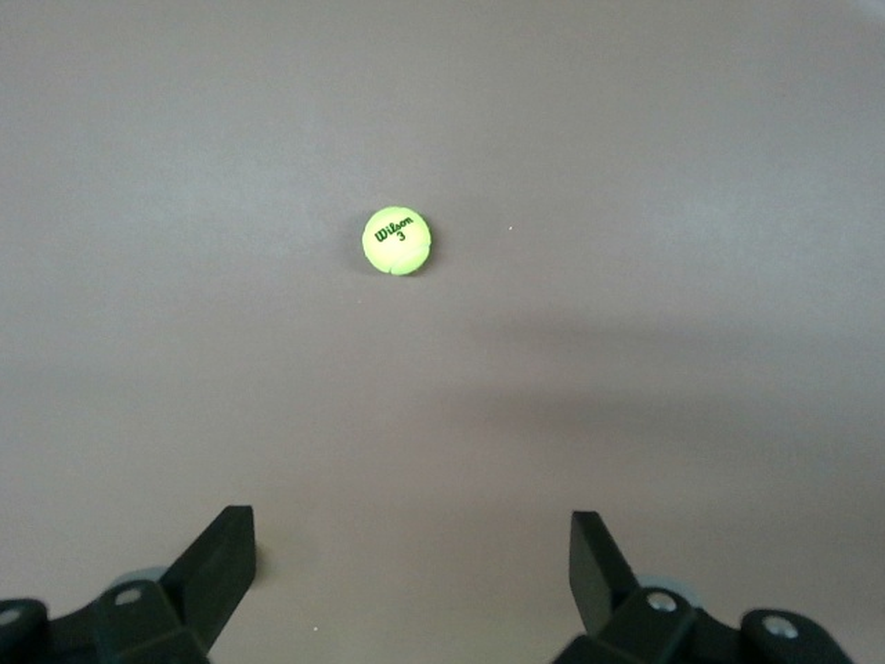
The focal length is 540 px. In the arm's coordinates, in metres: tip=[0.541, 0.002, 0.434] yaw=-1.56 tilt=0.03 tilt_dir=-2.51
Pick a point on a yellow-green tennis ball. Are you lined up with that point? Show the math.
Yellow-green tennis ball: at (397, 234)
Where the gripper would land: (432, 350)
Gap right in the picture ~ -0.030 m
Gap up in the picture ~ 0.124 m
Picture right, in the arm's axes = (cos(yaw), sin(yaw)) = (cos(-1.56), sin(-1.56)) = (0.011, -1.000)
Picture up, in the arm's axes = (-sin(yaw), cos(yaw)) = (1.000, 0.011)
Move = gap right * picture right + gap up * picture up = -0.030 * (0.011, -1.000) + 0.124 * (1.000, 0.011) = (0.124, 0.031) m
Target = tip + move = (0.541, 0.002) + (0.124, 0.031) = (0.665, 0.033) m
Distance to move = sqrt(0.124**2 + 0.031**2) = 0.128 m
Lined up (within 0.02 m)? 0.128 >= 0.02, so no
